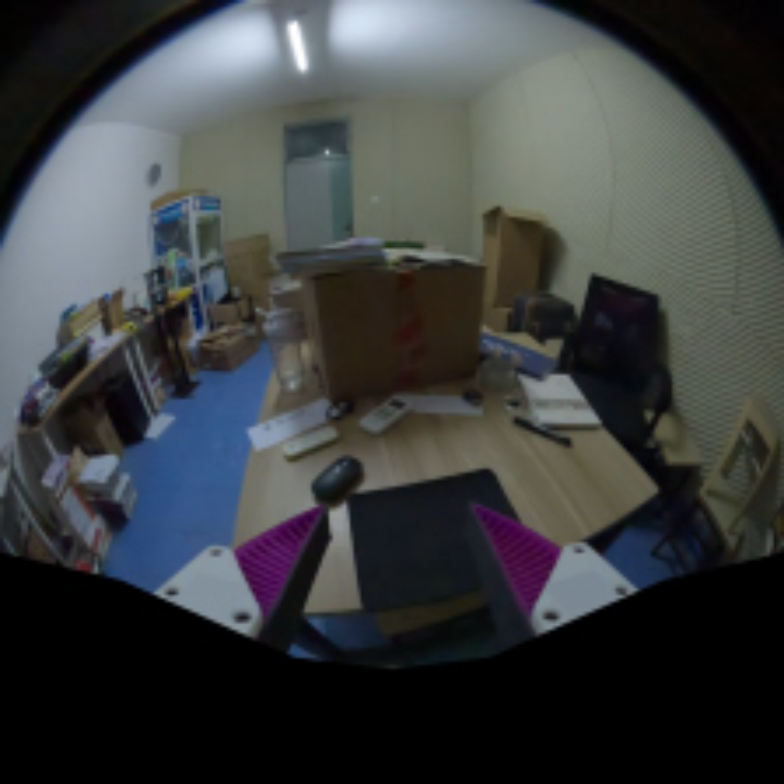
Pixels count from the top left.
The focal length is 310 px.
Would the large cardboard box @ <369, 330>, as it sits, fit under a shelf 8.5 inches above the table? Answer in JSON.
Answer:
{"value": false}
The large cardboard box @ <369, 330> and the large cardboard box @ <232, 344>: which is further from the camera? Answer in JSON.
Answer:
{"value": "large cardboard box @ <232, 344>"}
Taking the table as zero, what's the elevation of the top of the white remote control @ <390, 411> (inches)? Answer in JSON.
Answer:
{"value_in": 0.7}
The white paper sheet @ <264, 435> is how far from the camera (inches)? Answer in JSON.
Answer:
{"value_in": 25.1}
